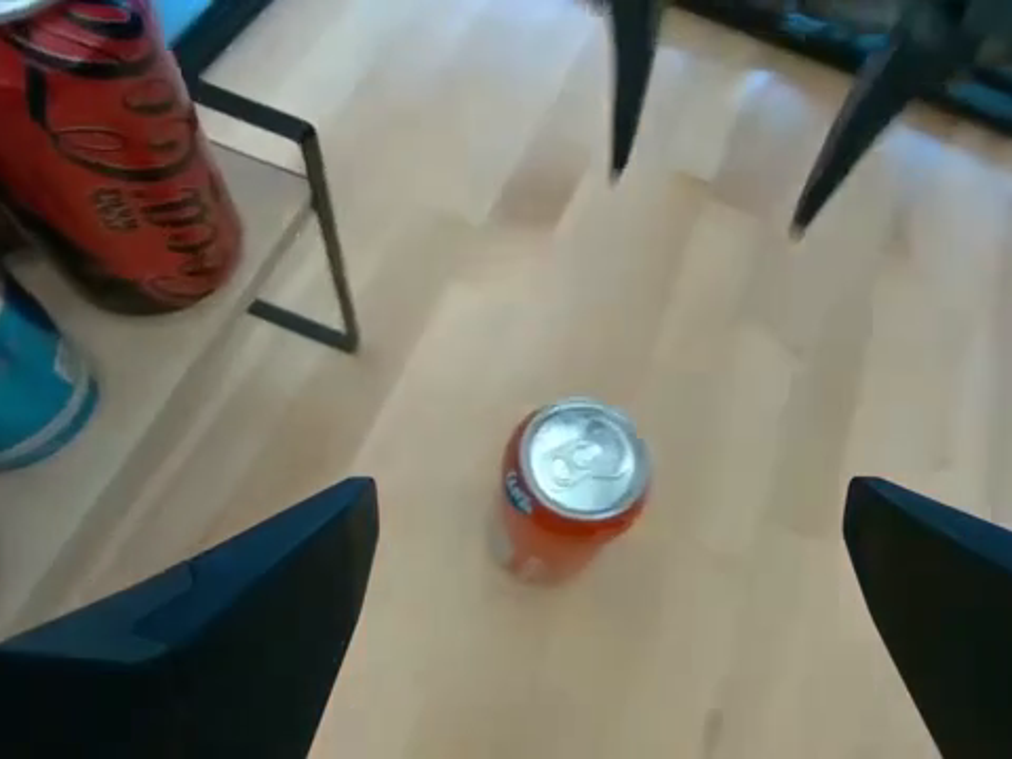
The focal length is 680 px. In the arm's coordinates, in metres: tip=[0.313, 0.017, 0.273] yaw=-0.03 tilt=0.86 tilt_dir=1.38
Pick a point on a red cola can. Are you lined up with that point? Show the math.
Red cola can: at (45, 83)
Where the gripper would land, going straight down: (467, 677)
Offset right in the image: about -0.126 m
Offset up in the image: about 0.104 m
Image right, in the arm's axes = (cos(yaw), sin(yaw)) = (cos(-0.03), sin(-0.03)) = (1.000, -0.030)
Image up, in the arm's axes = (-sin(yaw), cos(yaw)) = (0.030, 1.000)
Move = offset right * image right + offset up * image up = -0.126 * (1.000, -0.030) + 0.104 * (0.030, 1.000) = (-0.123, 0.108) m
Target = tip + move = (0.313, 0.017) + (-0.123, 0.108) = (0.190, 0.125) m
Length of the move = sqrt((-0.123)^2 + 0.108^2) = 0.164 m
Lined up (within 0.02 m)? 0.164 >= 0.02, so no
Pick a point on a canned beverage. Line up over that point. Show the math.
Canned beverage: at (574, 460)
Where the gripper would land, going straight down: (467, 677)
Offset right in the image: about 0.030 m
Offset up in the image: about 0.070 m
Image right, in the arm's axes = (cos(yaw), sin(yaw)) = (cos(-0.03), sin(-0.03)) = (1.000, -0.030)
Image up, in the arm's axes = (-sin(yaw), cos(yaw)) = (0.030, 1.000)
Move = offset right * image right + offset up * image up = 0.030 * (1.000, -0.030) + 0.070 * (0.030, 1.000) = (0.032, 0.069) m
Target = tip + move = (0.313, 0.017) + (0.032, 0.069) = (0.345, 0.086) m
Length of the move = sqrt(0.032^2 + 0.069^2) = 0.076 m
Lined up to begin with (within 0.02 m)? 0.076 >= 0.02, so no
